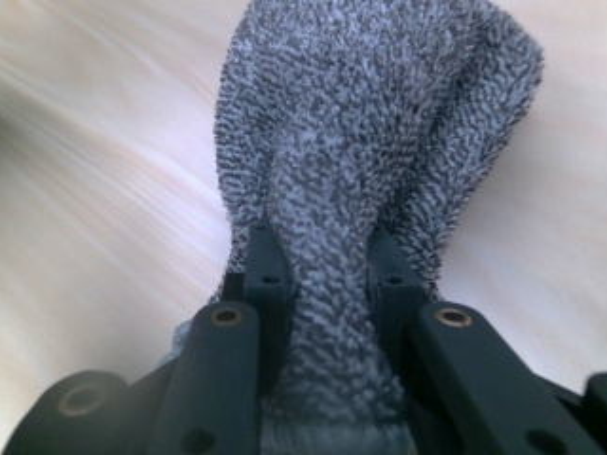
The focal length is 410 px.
What distance is the cloth near (x=370, y=114) from the camera at?
3.6 in
Give me the depth of point (x=478, y=150).
3.9 in
How far does the cloth near (x=370, y=114) sit from point (x=266, y=152)?
1.1 in
Between point (x=465, y=410) and point (x=571, y=243), which is at greater depth?
point (x=571, y=243)
I want to know how far point (x=442, y=285) is from the camera.
5.1 in
